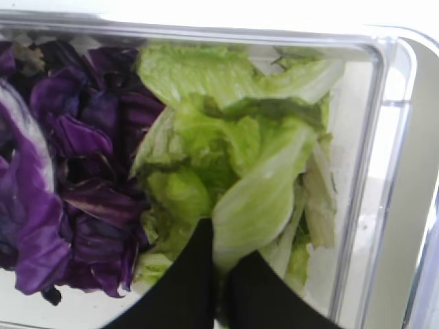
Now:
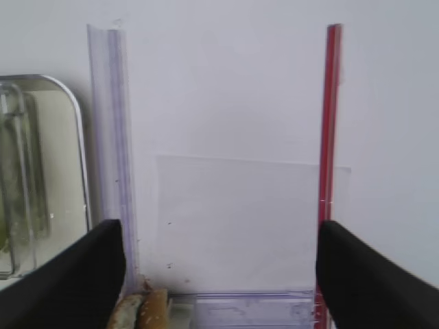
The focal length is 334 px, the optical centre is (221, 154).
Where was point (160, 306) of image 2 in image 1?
out of view
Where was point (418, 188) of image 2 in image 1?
out of view
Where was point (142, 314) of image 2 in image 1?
out of view
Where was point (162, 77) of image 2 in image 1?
out of view
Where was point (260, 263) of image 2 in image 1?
out of view
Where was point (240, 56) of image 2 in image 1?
out of view
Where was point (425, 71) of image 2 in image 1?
out of view
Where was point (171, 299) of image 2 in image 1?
out of view
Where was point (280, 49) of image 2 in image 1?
out of view
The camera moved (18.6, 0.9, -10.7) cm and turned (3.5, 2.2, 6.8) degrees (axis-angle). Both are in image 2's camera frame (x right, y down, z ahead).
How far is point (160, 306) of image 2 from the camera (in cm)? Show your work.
Same point in image 1: out of view, so can't triangulate
Estimated depth ≈ 24.7 cm
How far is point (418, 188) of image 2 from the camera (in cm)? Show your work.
Same point in image 1: out of view, so can't triangulate
Estimated depth ≈ 26.8 cm
